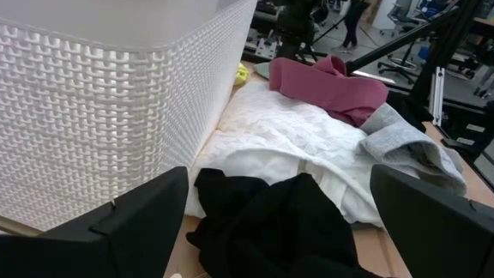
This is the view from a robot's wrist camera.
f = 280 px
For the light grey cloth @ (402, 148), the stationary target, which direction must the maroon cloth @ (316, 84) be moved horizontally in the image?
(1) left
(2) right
2
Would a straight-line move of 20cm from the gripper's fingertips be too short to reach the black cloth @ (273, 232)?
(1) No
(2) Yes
1
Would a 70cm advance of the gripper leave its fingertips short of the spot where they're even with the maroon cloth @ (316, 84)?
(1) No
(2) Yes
1
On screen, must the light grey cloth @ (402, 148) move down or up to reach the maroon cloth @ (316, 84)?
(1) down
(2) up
2
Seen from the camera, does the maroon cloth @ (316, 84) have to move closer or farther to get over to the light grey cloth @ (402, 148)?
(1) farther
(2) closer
2
